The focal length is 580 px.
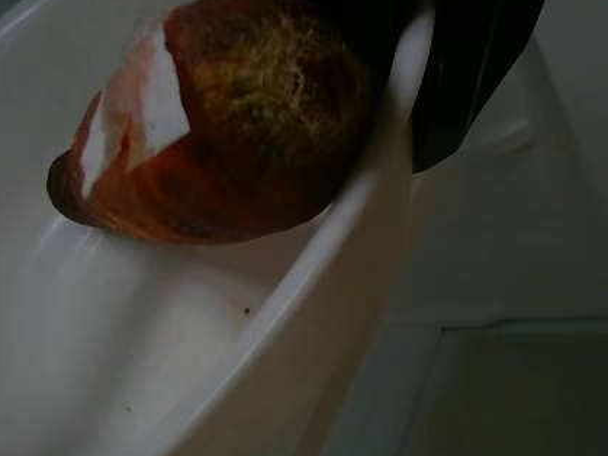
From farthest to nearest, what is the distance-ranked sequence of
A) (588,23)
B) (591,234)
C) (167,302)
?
(591,234), (588,23), (167,302)

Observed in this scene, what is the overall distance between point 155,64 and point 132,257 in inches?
3.63

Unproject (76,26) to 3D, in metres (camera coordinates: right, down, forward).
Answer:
(-0.063, -0.055, 0.163)

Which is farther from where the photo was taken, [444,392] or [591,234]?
[444,392]

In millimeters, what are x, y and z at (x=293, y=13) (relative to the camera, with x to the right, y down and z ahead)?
(-1, -24, 66)

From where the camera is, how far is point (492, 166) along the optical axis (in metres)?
0.29

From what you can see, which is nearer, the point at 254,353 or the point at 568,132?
the point at 254,353

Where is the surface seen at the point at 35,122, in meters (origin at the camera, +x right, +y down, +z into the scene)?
(-0.077, -0.030, 0.170)

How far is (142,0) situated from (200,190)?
0.11 m

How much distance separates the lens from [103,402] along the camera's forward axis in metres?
0.14

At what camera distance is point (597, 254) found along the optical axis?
302mm

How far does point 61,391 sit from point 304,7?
0.12 m

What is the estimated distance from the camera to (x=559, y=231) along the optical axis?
0.30 meters

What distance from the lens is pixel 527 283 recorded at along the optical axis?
345 millimetres

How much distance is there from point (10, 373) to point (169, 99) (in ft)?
0.37

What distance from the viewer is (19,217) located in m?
0.17

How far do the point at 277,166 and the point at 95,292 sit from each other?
4.15 inches

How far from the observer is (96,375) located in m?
0.14

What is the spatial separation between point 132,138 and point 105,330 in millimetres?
87

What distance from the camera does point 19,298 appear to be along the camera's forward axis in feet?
0.53

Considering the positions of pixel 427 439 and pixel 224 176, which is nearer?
pixel 224 176

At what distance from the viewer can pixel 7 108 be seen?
16.7 cm

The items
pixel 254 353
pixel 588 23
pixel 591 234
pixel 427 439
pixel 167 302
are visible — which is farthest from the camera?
pixel 427 439
